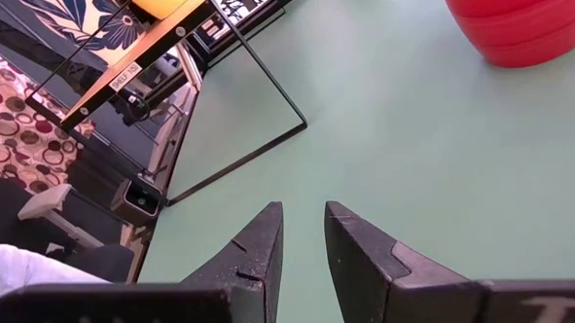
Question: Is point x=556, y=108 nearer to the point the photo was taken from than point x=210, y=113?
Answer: Yes.

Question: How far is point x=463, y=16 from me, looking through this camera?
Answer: 0.203 meters.

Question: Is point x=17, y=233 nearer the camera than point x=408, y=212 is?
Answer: No.

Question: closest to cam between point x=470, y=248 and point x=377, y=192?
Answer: Point x=470, y=248.

